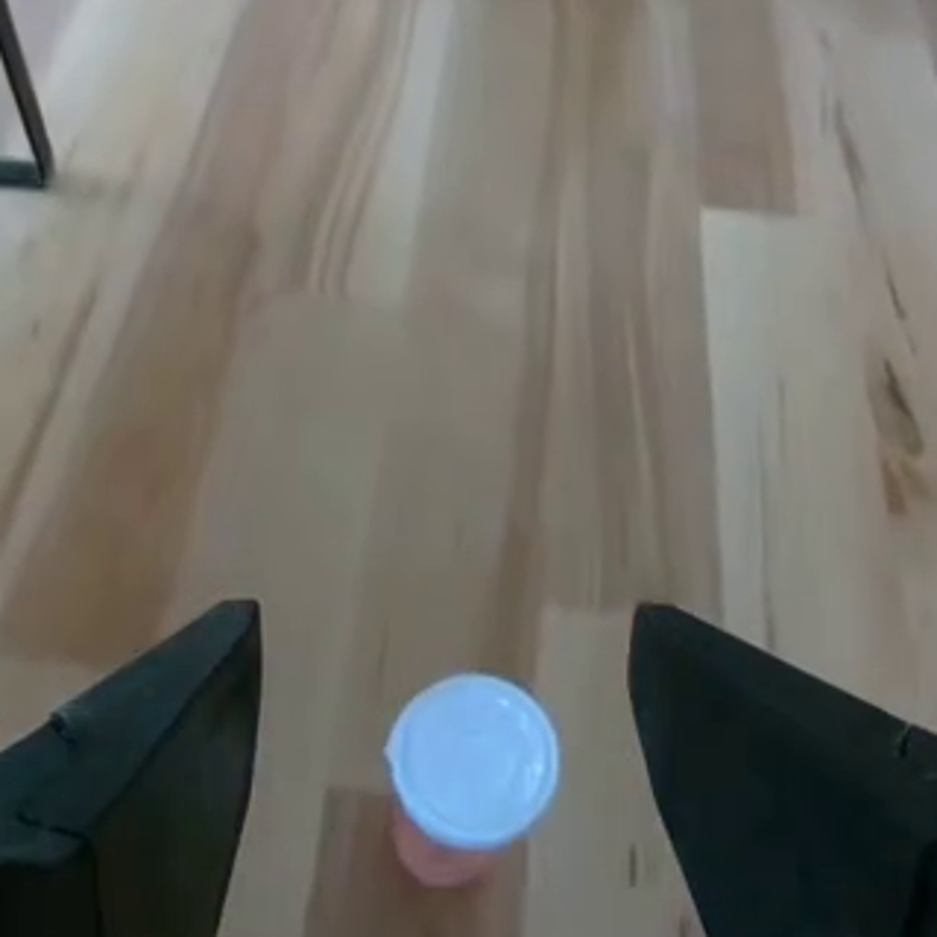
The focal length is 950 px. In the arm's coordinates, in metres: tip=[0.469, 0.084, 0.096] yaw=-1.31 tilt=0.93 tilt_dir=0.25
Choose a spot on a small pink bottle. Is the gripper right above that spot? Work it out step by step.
Small pink bottle: pixel (467, 777)
Spot straight below the gripper: (443, 769)
Gap right in the picture ≈ 0.004 m
Gap up in the picture ≈ -0.001 m
Picture right, in the arm's axes = (cos(yaw), sin(yaw)) = (cos(-1.31), sin(-1.31)) = (0.258, -0.966)
Picture up, in the arm's axes = (-sin(yaw), cos(yaw)) = (0.966, 0.258)
Move = gap right × picture right + gap up × picture up = 0.004 × (0.258, -0.966) + (-0.001) × (0.966, 0.258) = (0.000, -0.004) m
Target = tip + move = (0.469, 0.084) + (0.000, -0.004) = (0.469, 0.080) m
Distance to move = √(0.000² + (-0.004)²) = 0.004 m
Lined up (within 0.02 m)? 0.004 < 0.02, so yes
